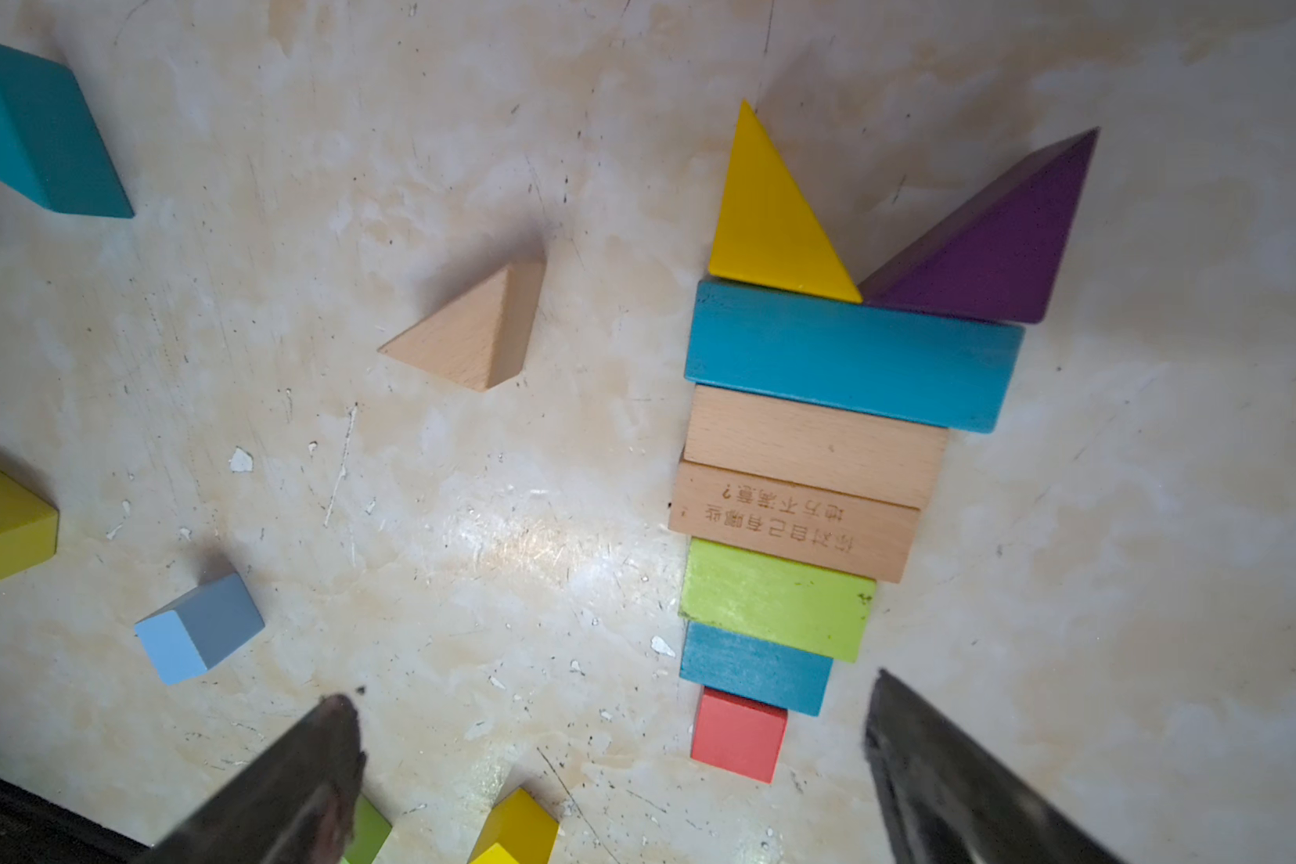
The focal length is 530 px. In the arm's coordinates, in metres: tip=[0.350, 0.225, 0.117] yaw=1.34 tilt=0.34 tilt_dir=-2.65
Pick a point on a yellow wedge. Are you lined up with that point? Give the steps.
Yellow wedge: at (772, 220)
Spot straight below the gripper: (681, 525)
Error right in the image ~ 0.023 m
Error up in the image ~ 0.089 m
Image right, in the arm's axes = (cos(yaw), sin(yaw)) = (cos(1.34), sin(1.34)) = (0.229, 0.973)
Image up, in the arm's axes = (-sin(yaw), cos(yaw)) = (-0.973, 0.229)
Move = error right * image right + error up * image up = 0.023 * (0.229, 0.973) + 0.089 * (-0.973, 0.229) = (-0.081, 0.043) m
Goal = tip + move = (0.350, 0.225) + (-0.081, 0.043) = (0.269, 0.268) m
Length of the move = sqrt((-0.081)**2 + 0.043**2) = 0.092 m
Lined up (within 0.02 m)? 0.092 >= 0.02, so no
